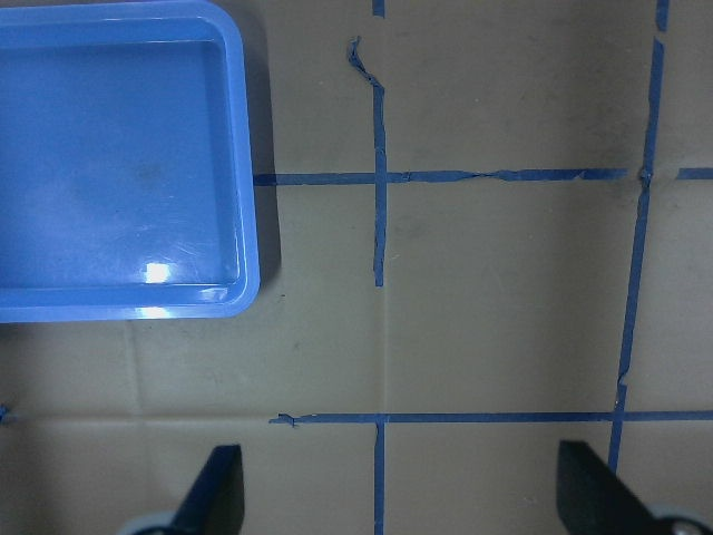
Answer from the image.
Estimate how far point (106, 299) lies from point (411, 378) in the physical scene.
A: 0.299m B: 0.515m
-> A
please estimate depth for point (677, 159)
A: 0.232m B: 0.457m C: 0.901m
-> B
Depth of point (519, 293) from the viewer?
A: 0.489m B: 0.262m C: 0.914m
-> A
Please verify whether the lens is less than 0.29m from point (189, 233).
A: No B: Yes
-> A
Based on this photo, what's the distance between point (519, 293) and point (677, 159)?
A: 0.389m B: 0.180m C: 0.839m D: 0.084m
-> B
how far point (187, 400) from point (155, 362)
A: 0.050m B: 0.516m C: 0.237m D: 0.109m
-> A
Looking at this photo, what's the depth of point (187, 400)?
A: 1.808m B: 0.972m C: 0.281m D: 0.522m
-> D
